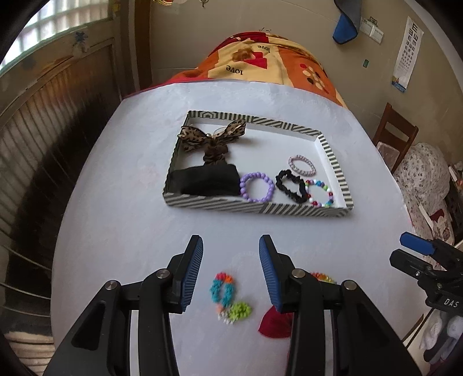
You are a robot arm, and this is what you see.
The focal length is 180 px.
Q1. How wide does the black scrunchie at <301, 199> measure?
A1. 7.0 cm

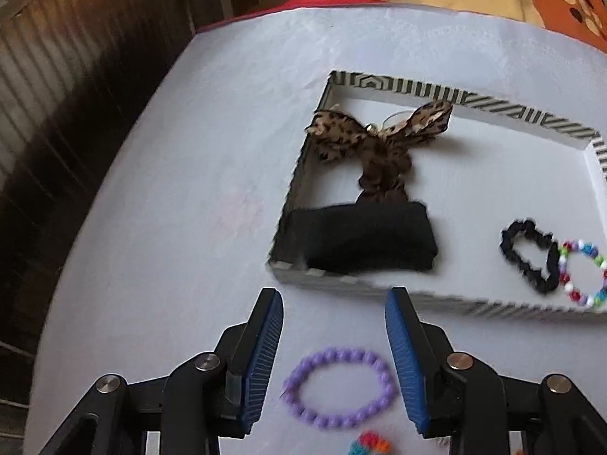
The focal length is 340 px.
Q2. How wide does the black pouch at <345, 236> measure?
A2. 5.0 cm

